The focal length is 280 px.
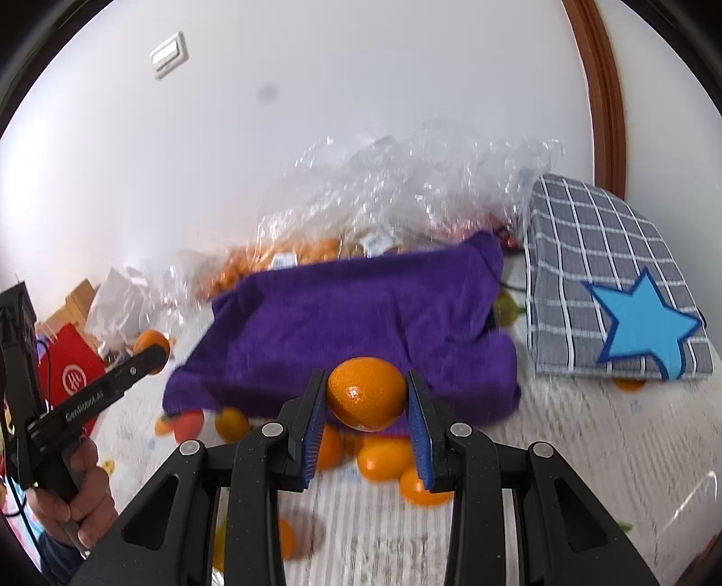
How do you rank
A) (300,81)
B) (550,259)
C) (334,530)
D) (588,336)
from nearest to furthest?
(334,530) → (588,336) → (550,259) → (300,81)

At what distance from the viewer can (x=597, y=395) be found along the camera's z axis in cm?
16.5

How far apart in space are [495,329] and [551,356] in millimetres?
56

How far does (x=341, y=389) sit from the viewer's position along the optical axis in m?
0.104

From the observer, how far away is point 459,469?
62 millimetres

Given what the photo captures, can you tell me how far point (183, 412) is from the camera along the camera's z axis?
0.849 ft

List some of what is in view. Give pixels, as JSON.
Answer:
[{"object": "blue star", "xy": [632, 325]}]

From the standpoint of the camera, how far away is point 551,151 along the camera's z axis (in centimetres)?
29.3

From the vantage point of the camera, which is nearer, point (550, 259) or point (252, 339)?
point (550, 259)

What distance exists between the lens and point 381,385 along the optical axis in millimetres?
103

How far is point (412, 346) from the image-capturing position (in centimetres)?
26.0

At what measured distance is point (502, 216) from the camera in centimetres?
31.2

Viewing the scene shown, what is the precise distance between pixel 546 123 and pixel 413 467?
0.577m

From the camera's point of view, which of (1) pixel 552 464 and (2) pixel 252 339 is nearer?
(1) pixel 552 464

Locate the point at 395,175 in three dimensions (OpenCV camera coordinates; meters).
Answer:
(0.045, -0.198, 0.387)

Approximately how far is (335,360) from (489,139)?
449 millimetres

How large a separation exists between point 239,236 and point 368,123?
346 millimetres

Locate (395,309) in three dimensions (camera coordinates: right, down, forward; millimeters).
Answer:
(32, 3, 310)
